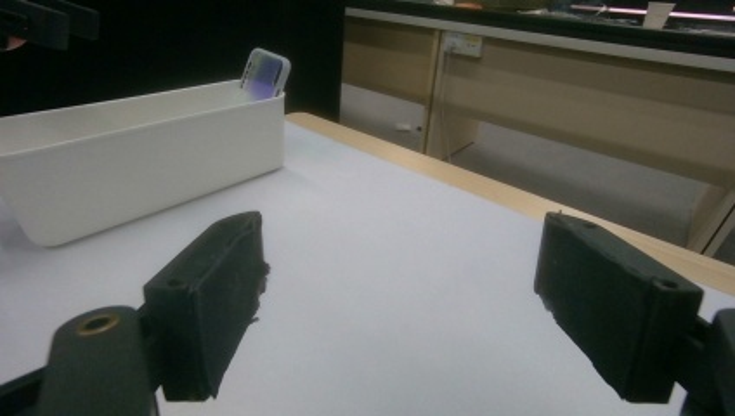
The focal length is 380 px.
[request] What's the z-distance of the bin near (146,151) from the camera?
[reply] Its depth is about 0.350m.
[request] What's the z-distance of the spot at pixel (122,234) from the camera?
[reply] Its depth is about 0.354m.
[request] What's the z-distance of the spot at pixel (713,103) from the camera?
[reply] Its depth is about 1.249m.
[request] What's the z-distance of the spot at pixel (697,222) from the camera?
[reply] Its depth is about 1.553m.
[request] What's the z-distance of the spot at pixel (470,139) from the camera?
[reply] Its depth is about 2.371m.
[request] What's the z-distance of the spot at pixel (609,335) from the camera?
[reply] Its depth is about 0.075m.
